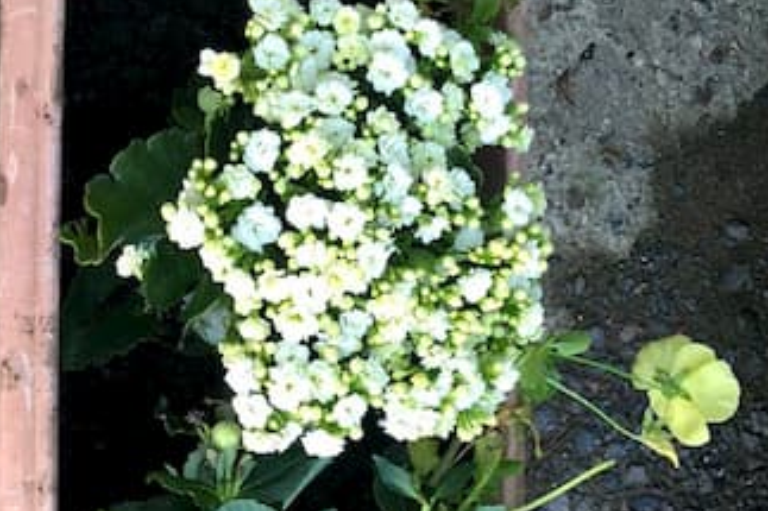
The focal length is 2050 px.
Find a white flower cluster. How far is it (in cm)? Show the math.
Position in the image: (362, 224)
Edge pixels: (343, 1), (395, 438)
Span in the image = sqrt((395 - 343)^2 + (438 - 1)^2) = 440 px
Physical span: about 15.4 cm
Depth = focal length * physical span / span in the image = 2050 * 15.4 / 440 = 71.8 cm
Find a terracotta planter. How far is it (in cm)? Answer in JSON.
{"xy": [29, 300], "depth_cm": 76.8}
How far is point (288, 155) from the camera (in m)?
0.710
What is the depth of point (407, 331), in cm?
71.8
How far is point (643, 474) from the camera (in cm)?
105.1
